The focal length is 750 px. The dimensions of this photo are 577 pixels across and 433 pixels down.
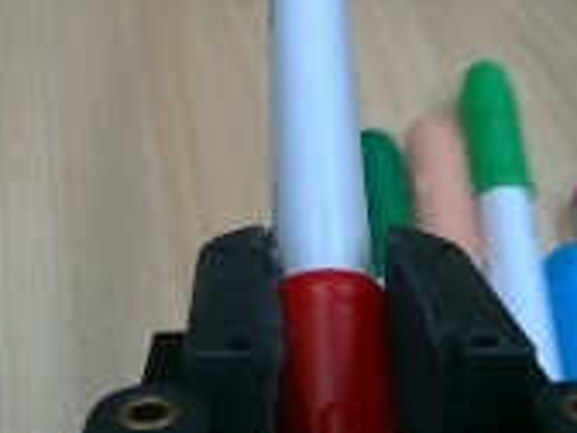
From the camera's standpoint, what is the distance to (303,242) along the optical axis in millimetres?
108

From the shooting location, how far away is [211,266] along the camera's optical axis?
9.1 centimetres

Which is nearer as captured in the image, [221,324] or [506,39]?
[221,324]

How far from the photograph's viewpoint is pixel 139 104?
0.700ft

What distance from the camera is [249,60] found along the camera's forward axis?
9.00 inches

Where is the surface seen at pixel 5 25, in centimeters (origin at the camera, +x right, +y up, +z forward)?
(-8.5, 5.7, 22.2)

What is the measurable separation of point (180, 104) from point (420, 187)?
73 millimetres

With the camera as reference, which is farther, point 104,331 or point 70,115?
point 70,115

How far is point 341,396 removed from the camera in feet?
0.30

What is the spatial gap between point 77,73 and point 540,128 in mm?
140

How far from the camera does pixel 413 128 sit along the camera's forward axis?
0.21 meters

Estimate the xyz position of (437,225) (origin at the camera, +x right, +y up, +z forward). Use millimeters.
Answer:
(37, -2, 189)

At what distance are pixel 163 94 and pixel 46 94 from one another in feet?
0.11

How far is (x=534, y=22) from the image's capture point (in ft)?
0.84

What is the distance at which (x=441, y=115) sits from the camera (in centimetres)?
22.8

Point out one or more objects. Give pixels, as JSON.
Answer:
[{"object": "red marker", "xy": [317, 170]}]

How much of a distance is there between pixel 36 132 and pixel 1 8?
1.91 inches

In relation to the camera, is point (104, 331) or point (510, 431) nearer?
point (510, 431)
